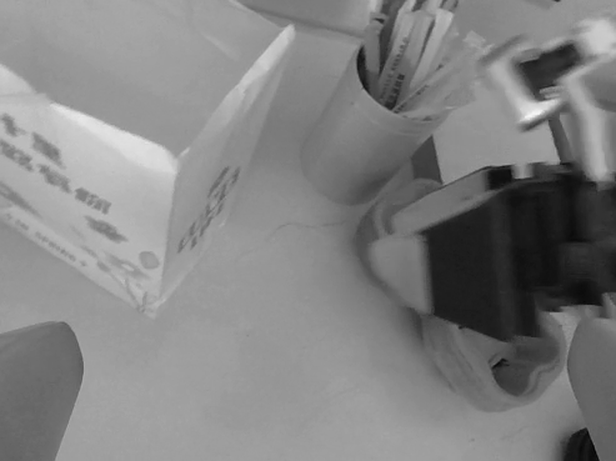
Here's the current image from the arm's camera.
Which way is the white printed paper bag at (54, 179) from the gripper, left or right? left
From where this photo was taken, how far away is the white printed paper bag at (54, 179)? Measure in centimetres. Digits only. 27.8
